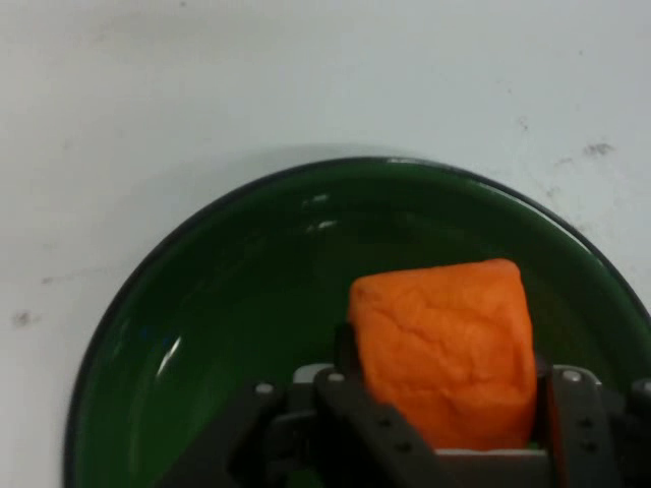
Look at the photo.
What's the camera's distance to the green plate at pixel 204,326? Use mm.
248 mm
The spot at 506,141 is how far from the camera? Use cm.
27.1 cm
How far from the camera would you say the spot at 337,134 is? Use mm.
272 mm
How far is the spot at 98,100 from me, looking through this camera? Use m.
0.277 m
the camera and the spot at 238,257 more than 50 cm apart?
Nope
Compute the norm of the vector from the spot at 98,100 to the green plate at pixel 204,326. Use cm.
11.5 cm
